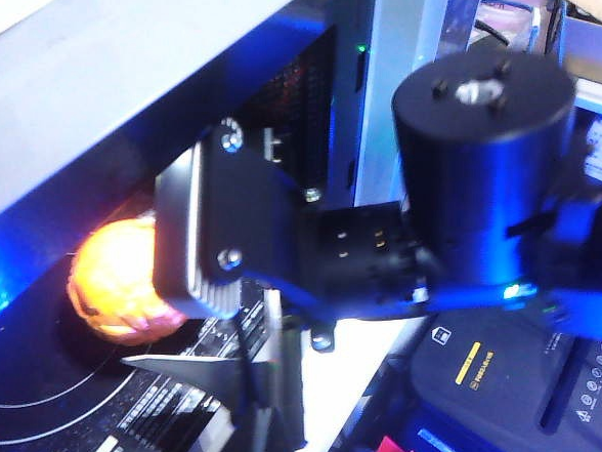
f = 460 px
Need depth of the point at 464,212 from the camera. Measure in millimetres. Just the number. 170
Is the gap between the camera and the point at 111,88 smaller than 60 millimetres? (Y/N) N.
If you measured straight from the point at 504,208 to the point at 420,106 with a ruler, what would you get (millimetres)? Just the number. 47
